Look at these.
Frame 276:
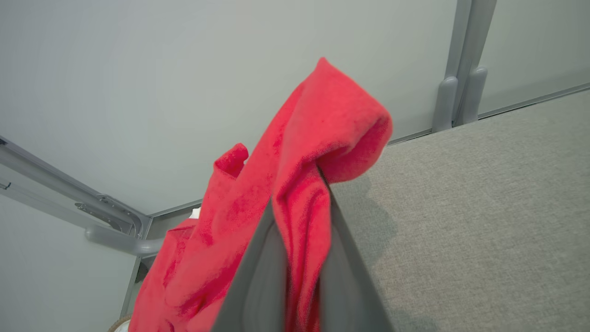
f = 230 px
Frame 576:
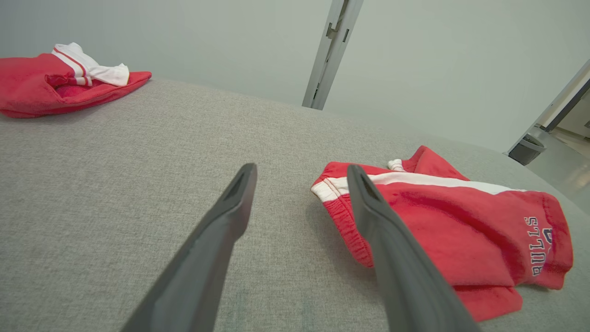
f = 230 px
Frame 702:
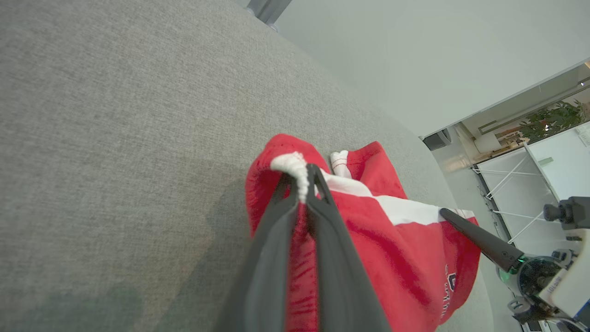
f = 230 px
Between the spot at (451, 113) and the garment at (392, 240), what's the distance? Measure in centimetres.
110.0 cm
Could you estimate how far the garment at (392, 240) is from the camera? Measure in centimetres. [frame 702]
13.8 cm
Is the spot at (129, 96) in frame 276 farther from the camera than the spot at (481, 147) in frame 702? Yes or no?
No
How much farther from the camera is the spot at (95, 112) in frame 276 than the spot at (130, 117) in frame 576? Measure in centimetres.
19.5 cm
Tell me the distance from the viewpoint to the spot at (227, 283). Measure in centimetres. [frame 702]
12.6 cm
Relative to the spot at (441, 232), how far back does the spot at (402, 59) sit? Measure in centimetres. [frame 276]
23.4 cm
